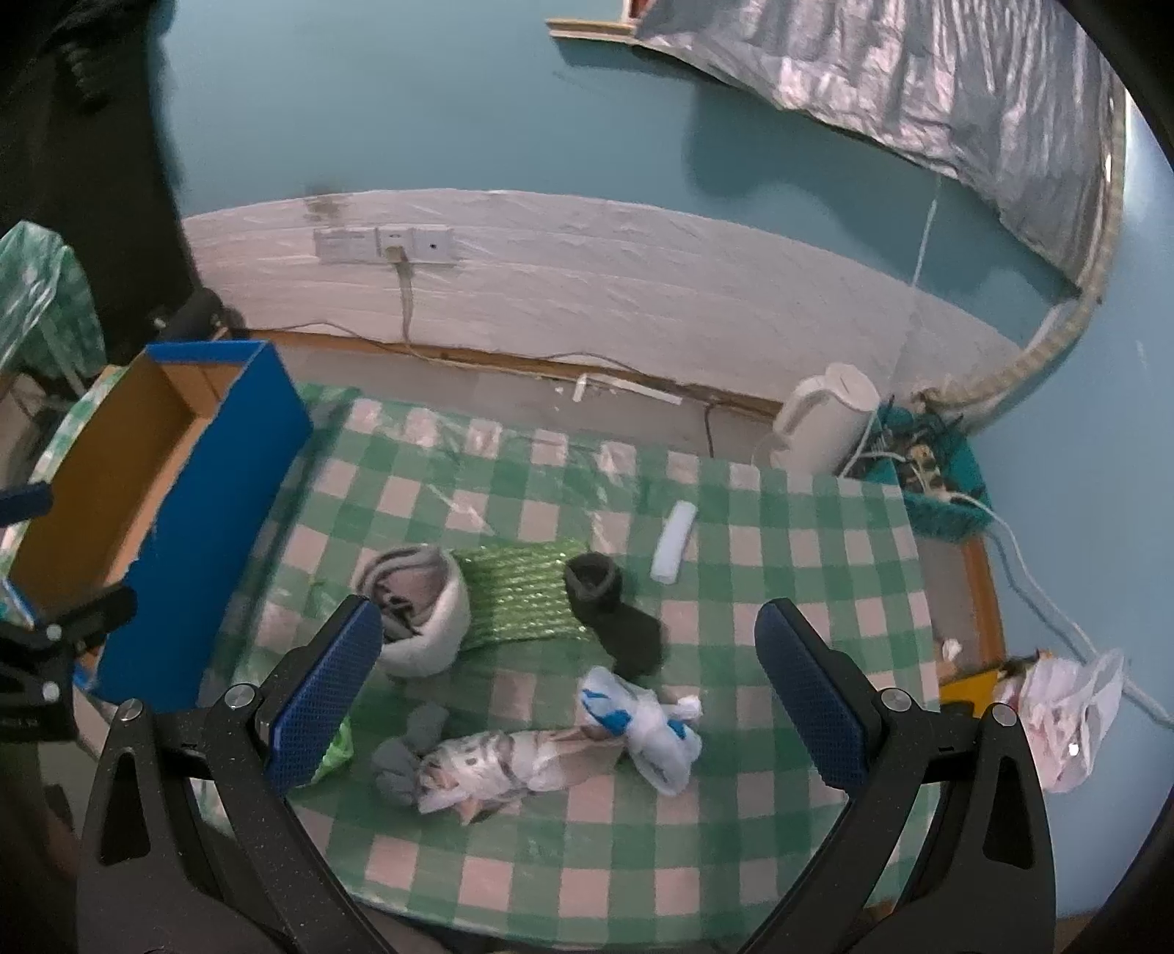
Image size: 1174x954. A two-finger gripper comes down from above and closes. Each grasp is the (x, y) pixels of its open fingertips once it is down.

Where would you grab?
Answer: [[525, 717], [567, 801]]

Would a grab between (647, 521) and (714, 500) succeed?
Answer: No

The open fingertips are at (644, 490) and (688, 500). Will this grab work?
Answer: No

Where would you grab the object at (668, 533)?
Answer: [[646, 497], [717, 523]]

